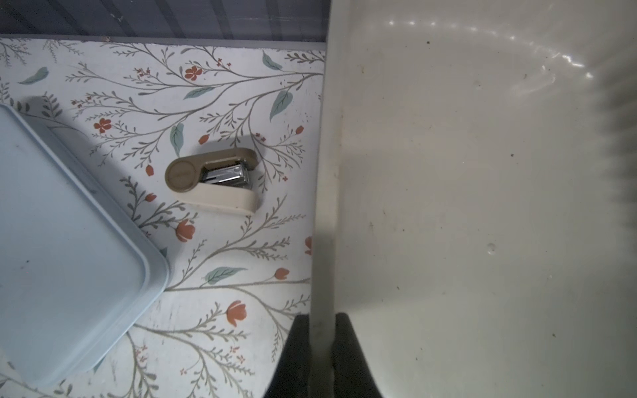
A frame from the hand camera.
The span of the small beige stapler seen at (x=206, y=178) from edge to edge is 0.04 metres.
